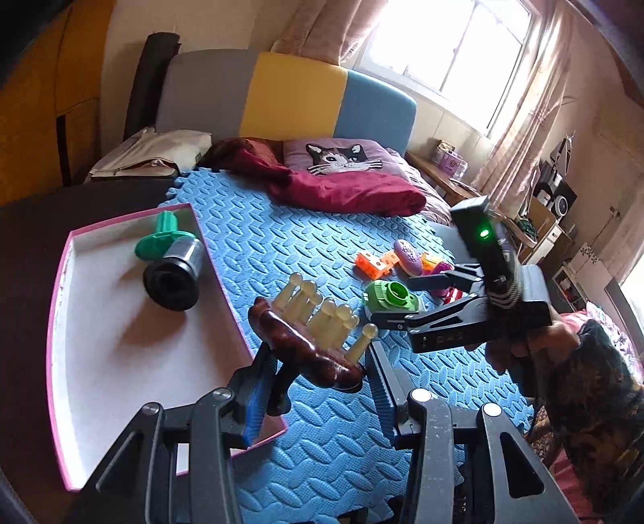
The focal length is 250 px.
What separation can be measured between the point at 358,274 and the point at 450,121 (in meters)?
1.555

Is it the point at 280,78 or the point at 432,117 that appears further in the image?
the point at 432,117

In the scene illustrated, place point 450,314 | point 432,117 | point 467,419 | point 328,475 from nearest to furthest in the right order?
point 467,419 < point 328,475 < point 450,314 < point 432,117

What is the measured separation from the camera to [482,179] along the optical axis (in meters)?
1.386

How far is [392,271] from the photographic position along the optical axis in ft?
1.204

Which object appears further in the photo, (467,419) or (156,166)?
(156,166)

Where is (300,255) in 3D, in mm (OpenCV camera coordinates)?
(-26, -35, 329)

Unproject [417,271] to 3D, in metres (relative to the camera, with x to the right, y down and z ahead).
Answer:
(0.147, -0.015, 0.355)

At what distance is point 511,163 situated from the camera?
118.3 centimetres

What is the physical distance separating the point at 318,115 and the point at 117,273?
0.938 meters

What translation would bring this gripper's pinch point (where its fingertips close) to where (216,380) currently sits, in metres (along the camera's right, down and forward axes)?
(-0.087, 0.049, 0.054)

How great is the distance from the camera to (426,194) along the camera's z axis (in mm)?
727

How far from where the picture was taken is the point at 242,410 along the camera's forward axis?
6.7cm

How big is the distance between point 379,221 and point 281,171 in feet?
0.704

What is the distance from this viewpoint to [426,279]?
0.918 feet

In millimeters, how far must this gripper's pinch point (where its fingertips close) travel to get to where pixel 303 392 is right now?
98

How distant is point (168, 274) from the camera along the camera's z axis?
0.192 meters

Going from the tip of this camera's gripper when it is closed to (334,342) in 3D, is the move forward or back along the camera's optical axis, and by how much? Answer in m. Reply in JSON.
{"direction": "back", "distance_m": 0.030}

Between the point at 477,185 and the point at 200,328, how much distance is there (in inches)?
74.47

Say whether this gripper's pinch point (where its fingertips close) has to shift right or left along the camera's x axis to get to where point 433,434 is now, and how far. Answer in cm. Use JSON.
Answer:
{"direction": "right", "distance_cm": 3.1}

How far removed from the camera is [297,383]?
0.682ft

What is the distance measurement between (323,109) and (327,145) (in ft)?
0.645

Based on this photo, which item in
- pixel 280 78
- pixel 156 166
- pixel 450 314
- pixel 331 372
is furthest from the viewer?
pixel 280 78

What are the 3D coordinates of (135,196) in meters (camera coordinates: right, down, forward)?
(-0.343, -0.159, 0.345)

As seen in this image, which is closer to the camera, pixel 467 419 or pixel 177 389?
pixel 467 419

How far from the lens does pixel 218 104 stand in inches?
28.35

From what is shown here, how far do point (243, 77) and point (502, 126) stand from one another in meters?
1.753
